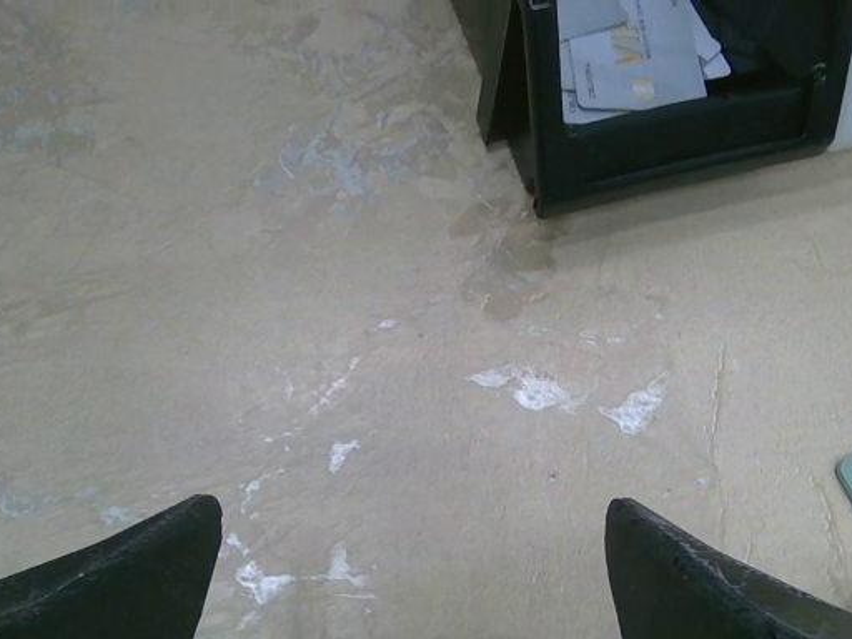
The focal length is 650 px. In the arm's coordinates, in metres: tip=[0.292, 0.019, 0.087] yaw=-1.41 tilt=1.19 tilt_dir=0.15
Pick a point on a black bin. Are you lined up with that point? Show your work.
Black bin: at (771, 112)
Where the gripper would land if lowered straight down: (414, 556)
Offset right in the picture ~ 0.126 m
Offset up in the picture ~ 0.152 m
Picture right, in the arm's axes = (cos(yaw), sin(yaw)) = (cos(-1.41), sin(-1.41)) = (0.160, -0.987)
Picture up, in the arm's axes = (-sin(yaw), cos(yaw)) = (0.987, 0.160)
Move = offset right * picture right + offset up * picture up = 0.126 * (0.160, -0.987) + 0.152 * (0.987, 0.160) = (0.170, -0.100) m
Goal = tip + move = (0.292, 0.019) + (0.170, -0.100) = (0.462, -0.081) m
Length of the move = sqrt(0.170**2 + (-0.100)**2) = 0.197 m
Lined up (within 0.02 m)? 0.197 >= 0.02, so no
